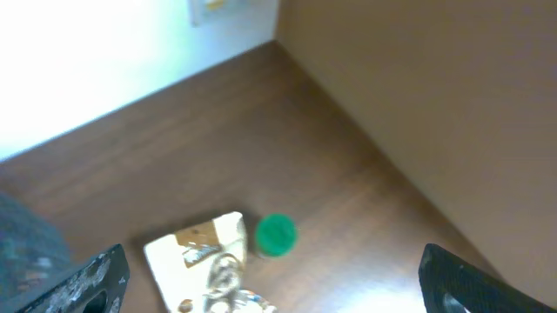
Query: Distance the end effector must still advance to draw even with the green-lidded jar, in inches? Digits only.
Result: 11.4
